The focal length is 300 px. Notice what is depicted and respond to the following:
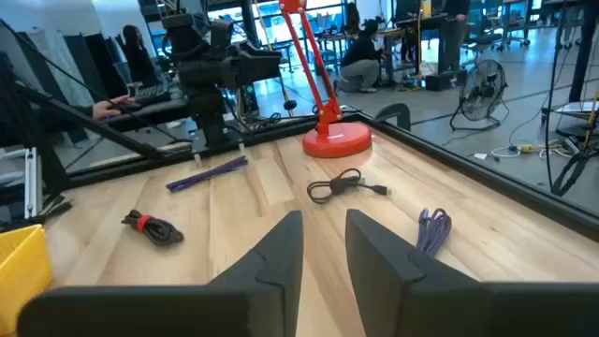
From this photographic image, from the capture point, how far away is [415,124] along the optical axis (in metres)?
3.27

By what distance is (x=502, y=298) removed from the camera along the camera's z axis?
0.124ft

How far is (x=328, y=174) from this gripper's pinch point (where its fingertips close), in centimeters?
43.0

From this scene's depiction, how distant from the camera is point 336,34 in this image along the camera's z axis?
4.87 m

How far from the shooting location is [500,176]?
0.41 m

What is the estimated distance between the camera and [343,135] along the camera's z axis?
631 millimetres

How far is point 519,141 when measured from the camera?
2.44 m

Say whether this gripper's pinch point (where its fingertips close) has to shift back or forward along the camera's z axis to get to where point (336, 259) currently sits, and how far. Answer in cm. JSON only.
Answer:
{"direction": "forward", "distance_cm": 22.9}

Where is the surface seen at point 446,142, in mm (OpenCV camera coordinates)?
(1332, -247, 2676)

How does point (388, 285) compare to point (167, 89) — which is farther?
point (167, 89)

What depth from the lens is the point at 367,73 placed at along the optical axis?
4619 mm

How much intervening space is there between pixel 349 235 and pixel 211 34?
0.58 meters

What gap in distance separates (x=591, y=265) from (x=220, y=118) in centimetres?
66.2

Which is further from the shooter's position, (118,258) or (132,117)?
(132,117)

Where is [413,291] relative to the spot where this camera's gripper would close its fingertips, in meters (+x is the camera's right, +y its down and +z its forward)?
(0.012, 0.005, -0.050)

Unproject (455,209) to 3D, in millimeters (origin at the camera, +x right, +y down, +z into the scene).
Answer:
(202, 49, 384)

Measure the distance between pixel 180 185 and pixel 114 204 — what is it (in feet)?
0.41

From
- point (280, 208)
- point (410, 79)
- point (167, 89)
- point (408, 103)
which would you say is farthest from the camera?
point (410, 79)

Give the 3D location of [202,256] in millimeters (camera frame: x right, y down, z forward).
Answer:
(-119, 108, 382)

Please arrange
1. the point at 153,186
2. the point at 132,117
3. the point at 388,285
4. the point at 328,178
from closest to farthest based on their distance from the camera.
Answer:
the point at 388,285 → the point at 328,178 → the point at 153,186 → the point at 132,117

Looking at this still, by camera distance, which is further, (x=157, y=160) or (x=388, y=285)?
(x=157, y=160)

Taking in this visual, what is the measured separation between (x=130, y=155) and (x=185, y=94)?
0.26m

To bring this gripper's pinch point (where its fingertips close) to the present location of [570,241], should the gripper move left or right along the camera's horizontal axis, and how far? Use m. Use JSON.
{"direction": "right", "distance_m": 0.268}

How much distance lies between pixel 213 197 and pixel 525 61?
5841 mm

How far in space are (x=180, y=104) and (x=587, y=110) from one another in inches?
115.70

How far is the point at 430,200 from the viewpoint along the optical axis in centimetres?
41.0

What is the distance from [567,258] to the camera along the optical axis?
0.29 metres
